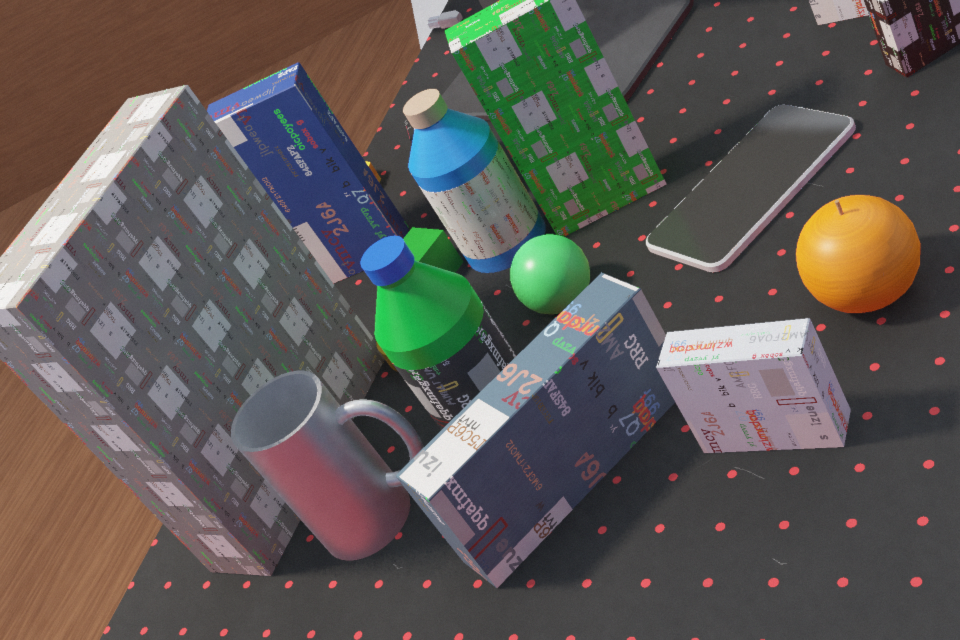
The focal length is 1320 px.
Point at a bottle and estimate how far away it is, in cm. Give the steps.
Position in the image: (470, 183)
Endpoints: (430, 201), (504, 154)
Apparent size = √((504 − 430)² + (201 − 154)²) = 88 px
True size ≈ 6.6 cm
Depth = focal length × true size / apparent size = 1320 × 6.6 / 88 = 99.0 cm
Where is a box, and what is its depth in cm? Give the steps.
Position in the image: (755, 387)
Endpoints: (673, 397), (837, 381)
Apparent size = √((837 − 673)² + (397 − 381)²) = 165 px
True size ≈ 9.2 cm
Depth = focal length × true size / apparent size = 1320 × 9.2 / 165 = 73.6 cm
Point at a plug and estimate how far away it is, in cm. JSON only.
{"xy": [445, 20], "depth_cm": 136.6}
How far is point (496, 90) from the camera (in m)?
0.932
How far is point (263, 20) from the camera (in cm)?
358.6
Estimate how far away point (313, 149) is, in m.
1.036
